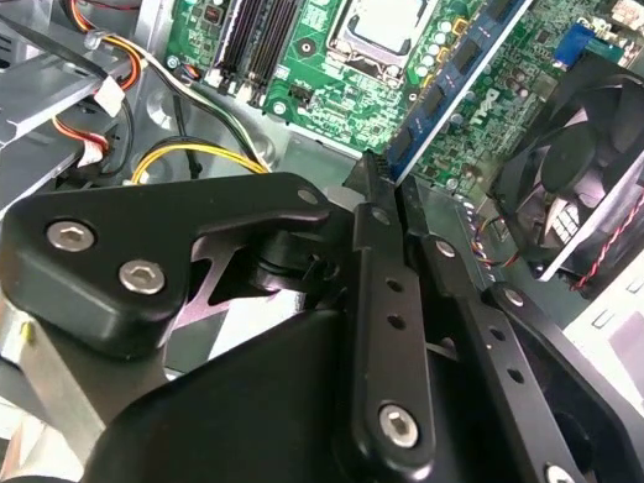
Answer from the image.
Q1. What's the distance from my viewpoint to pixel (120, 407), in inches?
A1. 2.7 in.

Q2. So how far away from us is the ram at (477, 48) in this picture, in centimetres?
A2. 14.6 cm.

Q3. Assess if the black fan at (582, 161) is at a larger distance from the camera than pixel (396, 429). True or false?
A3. True.

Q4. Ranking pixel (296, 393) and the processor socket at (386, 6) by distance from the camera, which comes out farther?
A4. The processor socket at (386, 6).

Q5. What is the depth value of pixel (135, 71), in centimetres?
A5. 29.0 cm.

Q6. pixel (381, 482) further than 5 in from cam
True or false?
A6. False.

